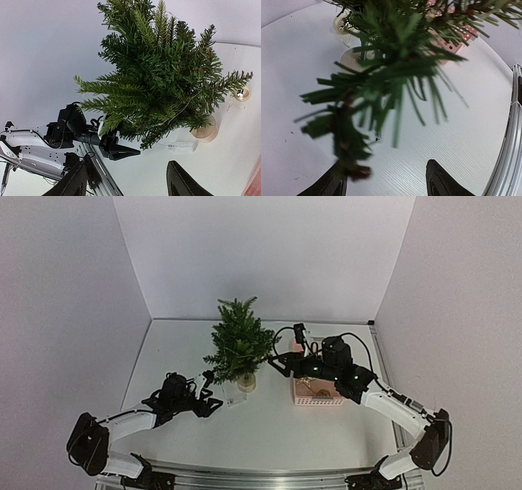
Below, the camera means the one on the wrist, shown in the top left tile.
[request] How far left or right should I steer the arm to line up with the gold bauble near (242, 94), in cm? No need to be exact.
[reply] 31 cm to the right.
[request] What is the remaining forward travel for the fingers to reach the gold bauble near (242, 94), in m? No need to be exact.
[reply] About 0.20 m.
